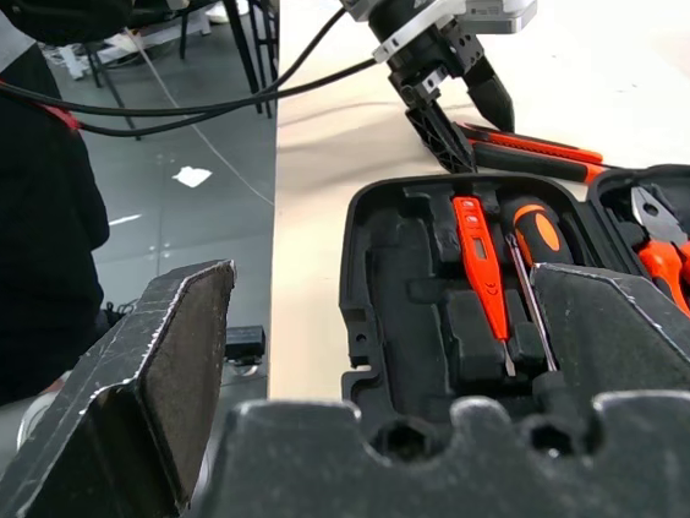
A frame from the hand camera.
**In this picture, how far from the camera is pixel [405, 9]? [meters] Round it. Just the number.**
0.31

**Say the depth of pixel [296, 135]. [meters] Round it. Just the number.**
0.41

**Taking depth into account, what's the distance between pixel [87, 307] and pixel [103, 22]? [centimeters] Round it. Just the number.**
46

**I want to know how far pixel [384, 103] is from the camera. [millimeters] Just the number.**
434

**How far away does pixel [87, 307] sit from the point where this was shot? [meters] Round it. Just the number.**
0.63

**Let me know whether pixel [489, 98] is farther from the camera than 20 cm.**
Yes

